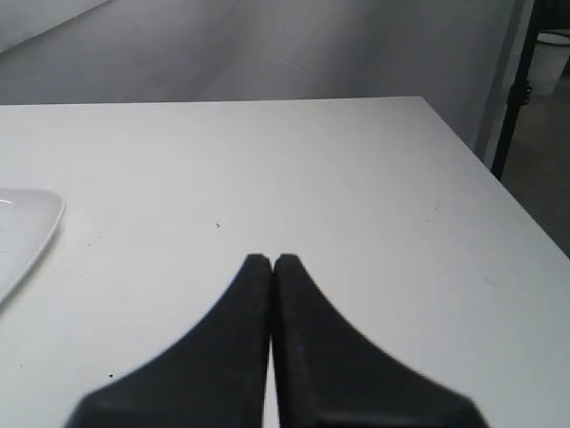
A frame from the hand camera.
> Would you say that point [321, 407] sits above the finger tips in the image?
no
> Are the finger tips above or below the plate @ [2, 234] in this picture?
below
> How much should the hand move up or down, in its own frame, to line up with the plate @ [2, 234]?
down: 11.4 centimetres
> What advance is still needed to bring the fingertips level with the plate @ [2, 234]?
approx. 27.3 centimetres
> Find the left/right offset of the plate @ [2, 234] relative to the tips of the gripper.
left: 22.9 centimetres
